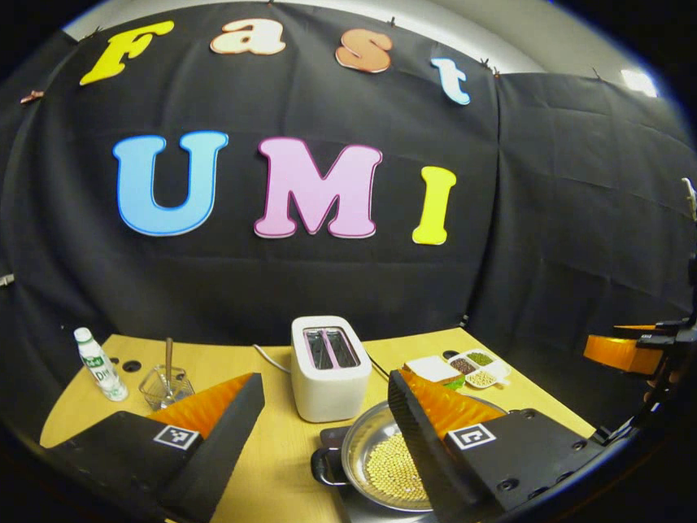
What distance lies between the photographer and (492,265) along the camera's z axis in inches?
39.14

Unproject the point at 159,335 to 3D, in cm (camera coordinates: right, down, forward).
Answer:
(-59.1, 27.2, 63.1)

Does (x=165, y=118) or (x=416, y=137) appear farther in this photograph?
(x=416, y=137)

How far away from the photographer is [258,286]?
72.0cm

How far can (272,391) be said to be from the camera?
1.608 ft

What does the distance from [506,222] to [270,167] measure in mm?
935

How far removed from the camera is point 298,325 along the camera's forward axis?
19.79 inches

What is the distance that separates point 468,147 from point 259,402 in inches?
42.32

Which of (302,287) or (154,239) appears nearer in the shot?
(154,239)

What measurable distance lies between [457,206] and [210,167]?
0.838 meters

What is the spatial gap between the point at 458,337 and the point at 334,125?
0.828 metres

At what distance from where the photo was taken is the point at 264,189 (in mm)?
655

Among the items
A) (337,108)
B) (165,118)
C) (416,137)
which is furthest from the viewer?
(416,137)

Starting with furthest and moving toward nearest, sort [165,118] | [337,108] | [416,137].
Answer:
[416,137], [337,108], [165,118]

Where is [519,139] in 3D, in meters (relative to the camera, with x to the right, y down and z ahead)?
(0.780, -0.603, 0.853)

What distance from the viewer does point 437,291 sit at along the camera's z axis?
3.158 feet

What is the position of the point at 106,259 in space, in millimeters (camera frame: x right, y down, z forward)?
(-697, -5, 509)

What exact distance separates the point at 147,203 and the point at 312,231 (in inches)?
19.23

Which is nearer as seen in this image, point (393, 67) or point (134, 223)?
point (134, 223)

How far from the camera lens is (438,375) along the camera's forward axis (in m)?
0.498

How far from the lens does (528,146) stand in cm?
82.5

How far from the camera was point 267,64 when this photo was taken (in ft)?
1.764

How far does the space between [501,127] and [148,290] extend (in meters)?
1.543
